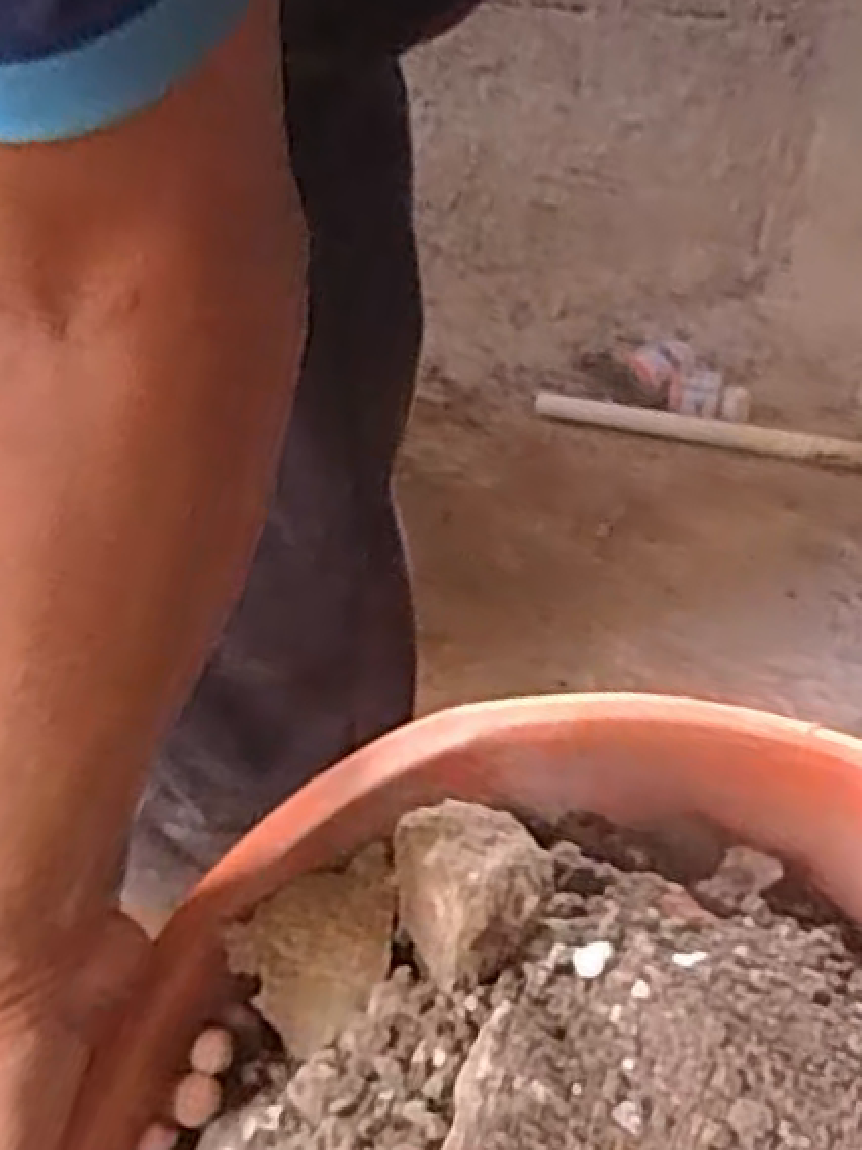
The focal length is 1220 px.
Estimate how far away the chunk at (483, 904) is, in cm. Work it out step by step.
Opposite edges: (465, 801), (465, 986)
Real size ≈ 7.2 cm
Size in pixels = 986 - 801 = 185 px
Distance from the camera = focal length × real size / size in pixels = 1220 × 7.2 / 185 = 47.5 cm
